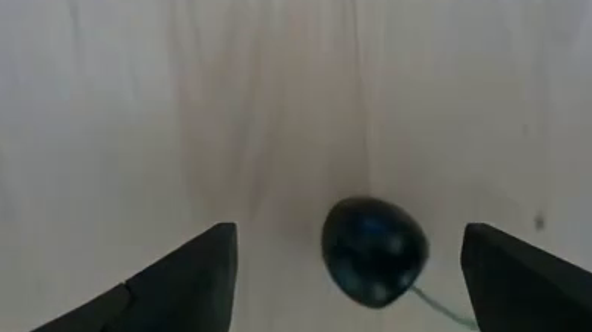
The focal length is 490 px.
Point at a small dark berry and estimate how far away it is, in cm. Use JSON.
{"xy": [375, 250], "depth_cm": 10.8}
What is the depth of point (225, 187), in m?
0.114
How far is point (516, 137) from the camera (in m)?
0.117
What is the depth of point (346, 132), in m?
0.114
